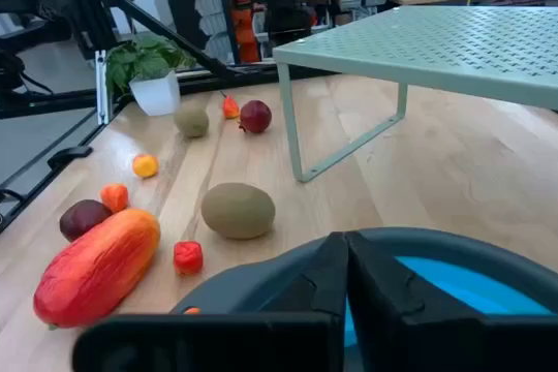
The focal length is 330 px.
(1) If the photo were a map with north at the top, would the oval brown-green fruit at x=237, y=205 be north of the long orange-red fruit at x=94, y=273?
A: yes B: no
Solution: A
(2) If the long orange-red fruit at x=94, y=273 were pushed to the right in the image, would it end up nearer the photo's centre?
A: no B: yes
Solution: B
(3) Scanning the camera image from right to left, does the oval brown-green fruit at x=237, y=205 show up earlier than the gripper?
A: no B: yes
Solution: A
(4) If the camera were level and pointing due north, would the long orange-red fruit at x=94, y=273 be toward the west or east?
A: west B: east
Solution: A
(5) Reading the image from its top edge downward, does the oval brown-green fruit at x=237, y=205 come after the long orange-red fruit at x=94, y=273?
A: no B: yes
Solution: A
